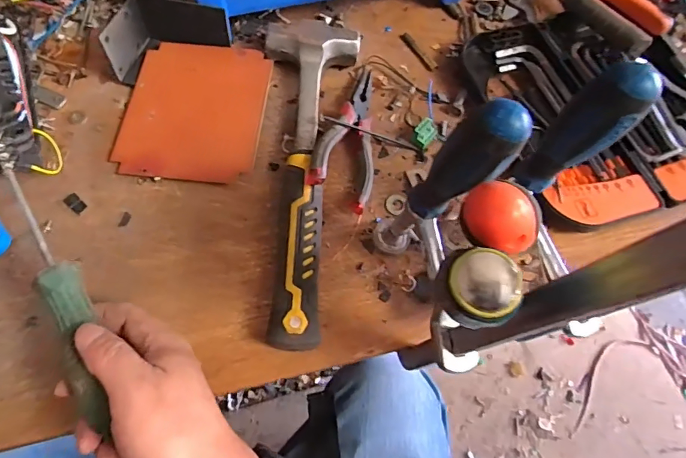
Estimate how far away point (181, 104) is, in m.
0.414
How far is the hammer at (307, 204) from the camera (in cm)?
38.1
